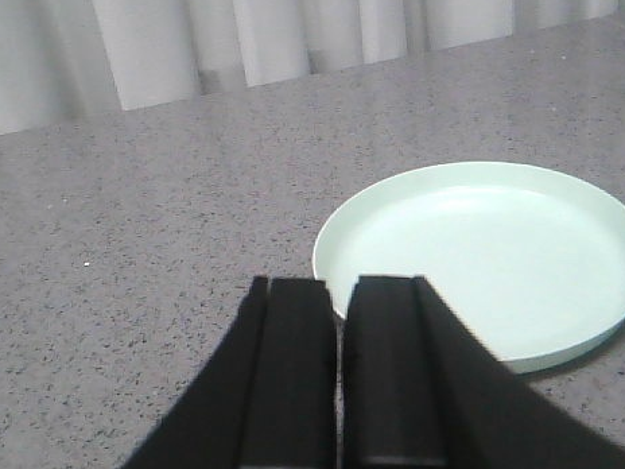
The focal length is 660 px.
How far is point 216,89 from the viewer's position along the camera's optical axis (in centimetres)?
72.5

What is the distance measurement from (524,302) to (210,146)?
0.331 metres

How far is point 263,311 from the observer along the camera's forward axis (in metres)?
0.103

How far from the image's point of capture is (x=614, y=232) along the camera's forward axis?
1.221ft

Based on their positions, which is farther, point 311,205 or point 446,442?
point 311,205

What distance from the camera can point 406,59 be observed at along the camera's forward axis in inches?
27.60

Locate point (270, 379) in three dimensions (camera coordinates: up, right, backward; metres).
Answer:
(-0.018, -0.005, -0.087)

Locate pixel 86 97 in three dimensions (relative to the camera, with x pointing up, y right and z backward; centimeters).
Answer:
(14.8, -24.3, -71.6)

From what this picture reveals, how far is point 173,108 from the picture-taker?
0.677 meters

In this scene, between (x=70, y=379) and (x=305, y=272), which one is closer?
(x=70, y=379)

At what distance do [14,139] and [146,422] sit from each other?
44.3cm

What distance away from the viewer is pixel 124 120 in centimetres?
66.7

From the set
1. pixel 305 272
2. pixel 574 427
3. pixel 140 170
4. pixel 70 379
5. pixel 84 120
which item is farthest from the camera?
pixel 84 120

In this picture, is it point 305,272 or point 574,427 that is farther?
point 305,272

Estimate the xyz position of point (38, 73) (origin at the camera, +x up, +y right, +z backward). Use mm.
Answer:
(164, -279, -677)

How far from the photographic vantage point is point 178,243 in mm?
457

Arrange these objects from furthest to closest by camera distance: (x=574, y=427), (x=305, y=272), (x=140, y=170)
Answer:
1. (x=140, y=170)
2. (x=305, y=272)
3. (x=574, y=427)

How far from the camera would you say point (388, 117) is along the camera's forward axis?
1.902 feet

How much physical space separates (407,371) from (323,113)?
0.534 metres

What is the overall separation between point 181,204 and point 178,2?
265 millimetres

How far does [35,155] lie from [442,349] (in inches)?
24.07

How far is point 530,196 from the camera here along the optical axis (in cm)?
42.4

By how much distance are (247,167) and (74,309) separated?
0.183 metres
